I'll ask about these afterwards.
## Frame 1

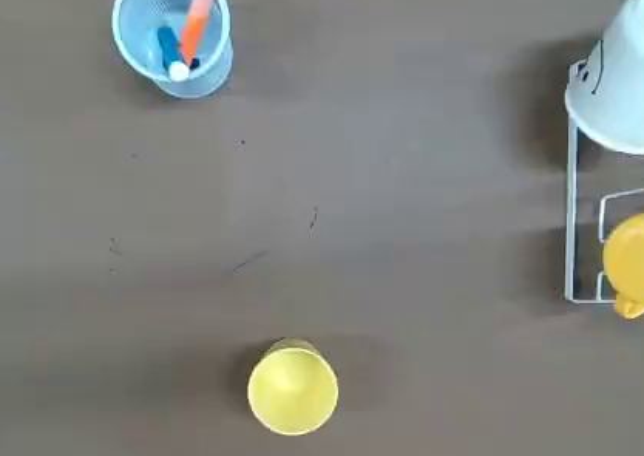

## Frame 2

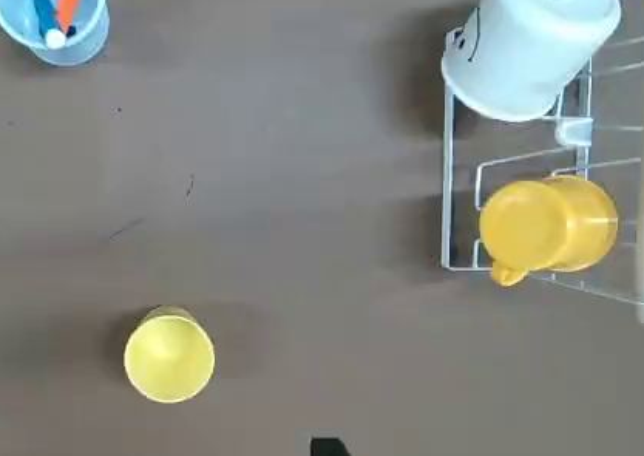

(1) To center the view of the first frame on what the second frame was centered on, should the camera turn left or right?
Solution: right
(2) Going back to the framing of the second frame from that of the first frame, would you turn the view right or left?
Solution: right
